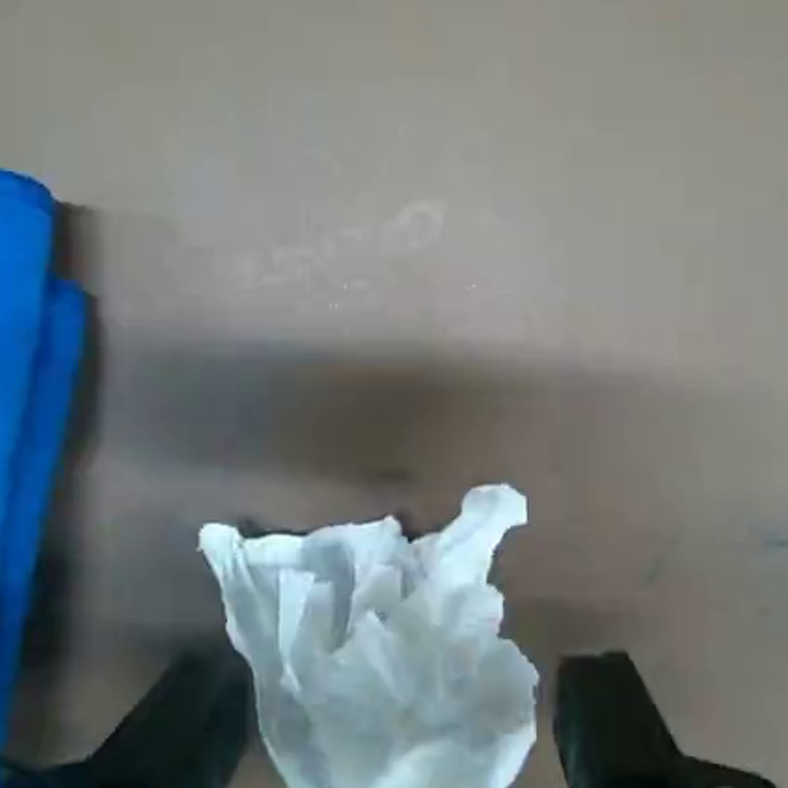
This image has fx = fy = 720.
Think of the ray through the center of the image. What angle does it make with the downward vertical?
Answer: ~4°
